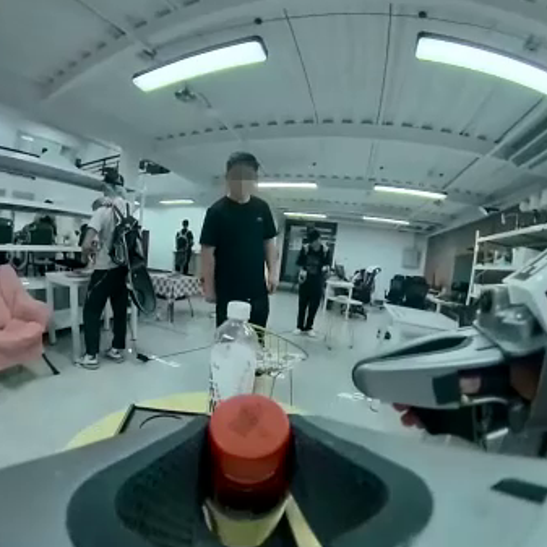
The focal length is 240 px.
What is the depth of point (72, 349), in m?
2.186
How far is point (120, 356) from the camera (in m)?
2.161
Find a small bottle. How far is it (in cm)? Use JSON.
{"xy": [234, 351], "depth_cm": 30.7}
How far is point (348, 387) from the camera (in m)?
2.257
